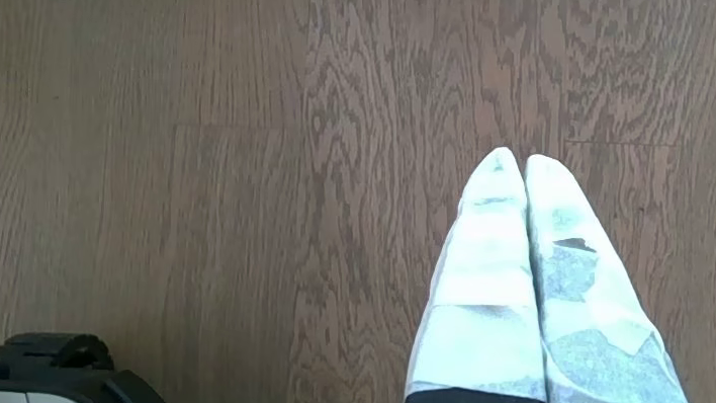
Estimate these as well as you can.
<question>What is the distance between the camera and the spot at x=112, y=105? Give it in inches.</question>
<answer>27.5in</answer>
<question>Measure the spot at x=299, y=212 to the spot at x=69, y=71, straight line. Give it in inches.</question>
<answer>10.8in</answer>
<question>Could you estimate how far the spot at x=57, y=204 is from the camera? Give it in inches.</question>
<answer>27.3in</answer>
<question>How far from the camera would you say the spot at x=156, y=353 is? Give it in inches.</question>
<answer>26.3in</answer>
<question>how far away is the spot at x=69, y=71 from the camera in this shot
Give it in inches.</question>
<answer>27.8in</answer>
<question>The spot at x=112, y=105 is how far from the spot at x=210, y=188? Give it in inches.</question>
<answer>5.2in</answer>
